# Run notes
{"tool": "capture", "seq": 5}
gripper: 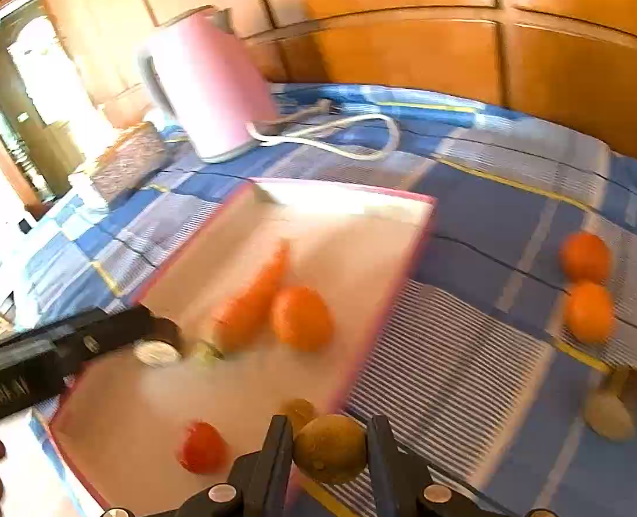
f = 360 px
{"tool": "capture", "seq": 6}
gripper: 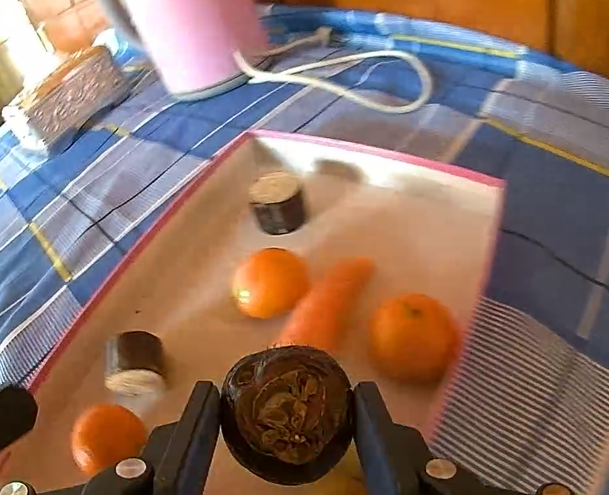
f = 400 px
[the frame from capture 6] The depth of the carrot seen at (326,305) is 7.6 inches.
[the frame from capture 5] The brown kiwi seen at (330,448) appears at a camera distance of 4.0 inches.
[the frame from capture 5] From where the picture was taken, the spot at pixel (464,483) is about 5.5 inches away.
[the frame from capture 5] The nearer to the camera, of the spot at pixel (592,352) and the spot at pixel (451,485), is the spot at pixel (451,485).
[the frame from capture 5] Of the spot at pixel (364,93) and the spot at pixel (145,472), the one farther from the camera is the spot at pixel (364,93).
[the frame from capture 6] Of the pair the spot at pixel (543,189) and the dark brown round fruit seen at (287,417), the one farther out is the spot at pixel (543,189).
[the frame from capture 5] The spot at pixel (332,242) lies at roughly 11.6 inches from the camera.
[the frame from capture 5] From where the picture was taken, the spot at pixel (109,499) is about 6.1 inches away.
